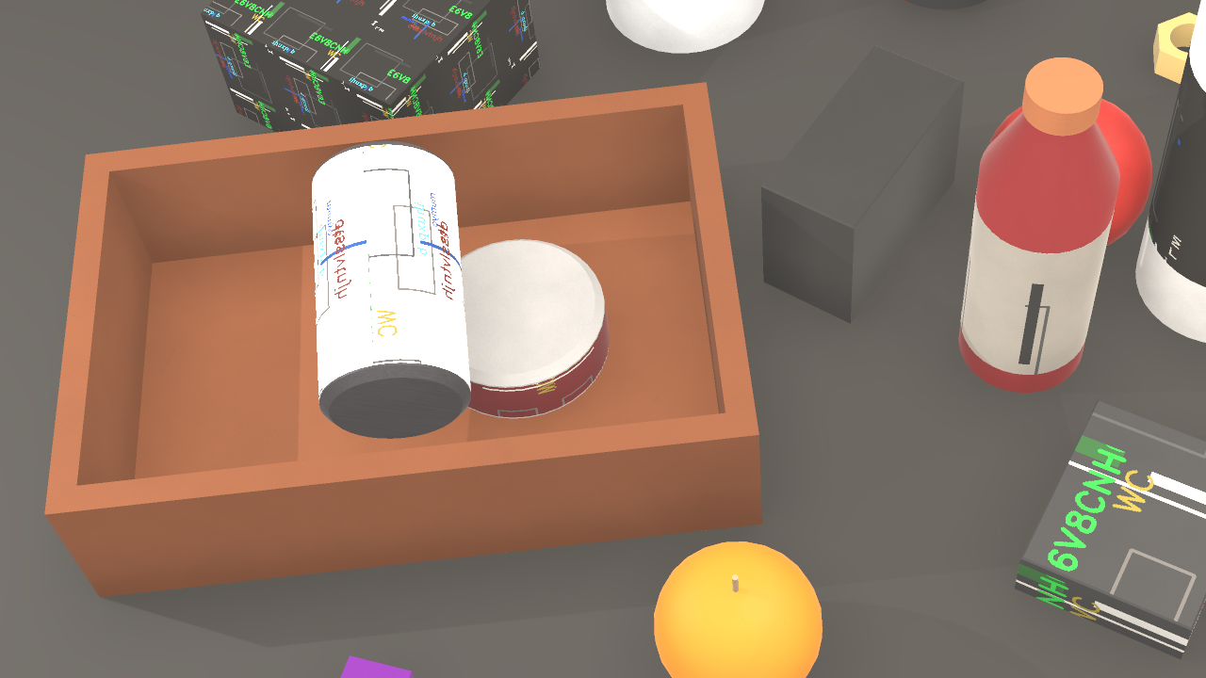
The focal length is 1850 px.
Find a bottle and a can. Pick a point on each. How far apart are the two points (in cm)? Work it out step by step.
Bottle: pixel (1039, 233), depth ≈ 75.7 cm
Can: pixel (388, 291), depth ≈ 79.4 cm
Difference across the image ≈ 27.2 cm
Depth difference = 79.4 − 75.7 = 3.7 cm
Straight-line distance = √(difference across the image² + depth difference²) = √(27.2² + 3.7²) = 27.5 cm
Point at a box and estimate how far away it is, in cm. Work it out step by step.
Location: (1125, 531)
Opposite edges: (1094, 622), (1177, 430)
Size in pixels = √((1177 − 1094)² + (622 − 430)²) = 209 px
Real size ≈ 9.3 cm
Distance from the camera = focal length × real size / size in pixels = 1850 × 9.3 / 209 = 82.3 cm
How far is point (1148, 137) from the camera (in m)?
0.93
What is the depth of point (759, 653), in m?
0.73
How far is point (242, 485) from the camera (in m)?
0.77
